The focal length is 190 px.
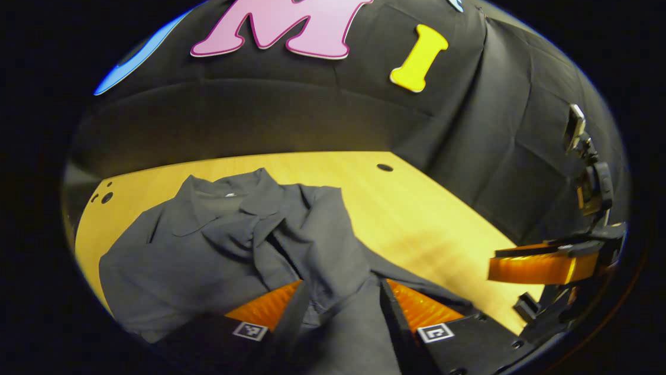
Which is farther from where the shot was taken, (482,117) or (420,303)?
(482,117)

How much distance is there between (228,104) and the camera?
353mm

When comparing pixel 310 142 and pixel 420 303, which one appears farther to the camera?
pixel 310 142

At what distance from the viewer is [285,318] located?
0.228ft

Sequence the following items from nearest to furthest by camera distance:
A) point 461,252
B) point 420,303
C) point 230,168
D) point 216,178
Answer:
point 420,303, point 461,252, point 216,178, point 230,168

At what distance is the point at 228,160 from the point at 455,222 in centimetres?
61.6

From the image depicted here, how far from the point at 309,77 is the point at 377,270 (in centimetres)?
45.4

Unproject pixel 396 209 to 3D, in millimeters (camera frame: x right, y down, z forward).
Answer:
(137, 54, 390)

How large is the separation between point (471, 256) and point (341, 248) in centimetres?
29.0

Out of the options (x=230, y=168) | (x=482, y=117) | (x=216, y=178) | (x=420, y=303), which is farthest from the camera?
(x=482, y=117)

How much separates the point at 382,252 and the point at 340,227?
8.4cm

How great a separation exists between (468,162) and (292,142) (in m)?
0.623

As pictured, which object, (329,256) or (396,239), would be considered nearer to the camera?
(329,256)

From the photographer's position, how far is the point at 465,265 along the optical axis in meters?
0.272

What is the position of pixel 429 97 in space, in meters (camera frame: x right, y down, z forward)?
(0.316, -0.356, 0.515)

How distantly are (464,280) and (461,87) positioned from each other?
725 millimetres

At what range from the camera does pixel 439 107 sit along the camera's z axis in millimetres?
564

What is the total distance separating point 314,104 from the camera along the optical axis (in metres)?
0.435

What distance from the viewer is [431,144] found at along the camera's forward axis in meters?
0.658

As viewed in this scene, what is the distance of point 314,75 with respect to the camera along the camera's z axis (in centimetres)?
36.8

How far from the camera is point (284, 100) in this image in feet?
1.315

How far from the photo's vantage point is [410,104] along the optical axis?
0.521m

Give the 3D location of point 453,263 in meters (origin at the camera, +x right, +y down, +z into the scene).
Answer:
(0.224, 0.158, 0.274)
